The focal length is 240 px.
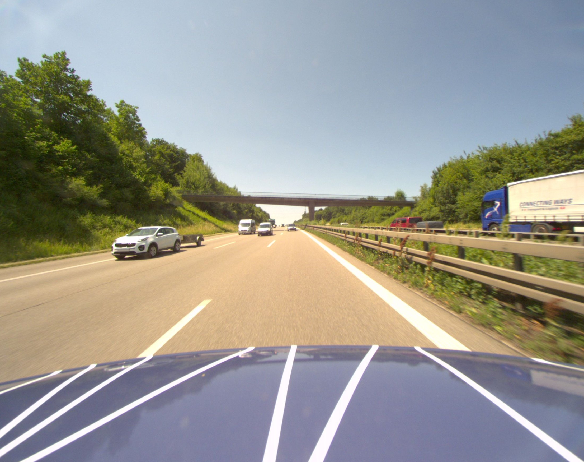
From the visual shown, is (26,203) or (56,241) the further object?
(26,203)

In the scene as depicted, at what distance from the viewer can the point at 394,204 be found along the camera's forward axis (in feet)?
193

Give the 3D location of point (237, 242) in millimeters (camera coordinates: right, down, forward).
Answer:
(-5168, 1058, 22729)

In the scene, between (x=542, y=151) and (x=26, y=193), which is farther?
(x=542, y=151)

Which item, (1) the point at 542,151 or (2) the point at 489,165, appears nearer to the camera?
(1) the point at 542,151

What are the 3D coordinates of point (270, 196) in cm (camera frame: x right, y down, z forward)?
(-485, -790, 5429)

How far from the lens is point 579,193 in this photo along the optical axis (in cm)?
1342

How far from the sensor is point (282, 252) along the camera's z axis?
544 inches

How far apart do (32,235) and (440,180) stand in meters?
55.5

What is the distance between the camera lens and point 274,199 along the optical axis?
5497cm

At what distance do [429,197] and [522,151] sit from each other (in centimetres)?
1523

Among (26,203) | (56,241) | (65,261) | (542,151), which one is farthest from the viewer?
(542,151)

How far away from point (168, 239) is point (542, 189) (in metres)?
23.8

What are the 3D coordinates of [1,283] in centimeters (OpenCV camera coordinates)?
(-953, 173, 803)

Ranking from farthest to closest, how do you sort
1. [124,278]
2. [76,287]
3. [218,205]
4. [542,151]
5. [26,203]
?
[218,205] → [542,151] → [26,203] → [124,278] → [76,287]

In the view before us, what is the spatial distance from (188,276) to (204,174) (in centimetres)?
6732

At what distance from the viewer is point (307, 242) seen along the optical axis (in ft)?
64.0

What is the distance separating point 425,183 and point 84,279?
5973 centimetres

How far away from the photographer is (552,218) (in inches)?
586

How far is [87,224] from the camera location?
20808 mm

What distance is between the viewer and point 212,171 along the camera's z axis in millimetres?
72861

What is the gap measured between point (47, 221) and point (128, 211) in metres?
13.0

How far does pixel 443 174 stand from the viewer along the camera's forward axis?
42.4 m
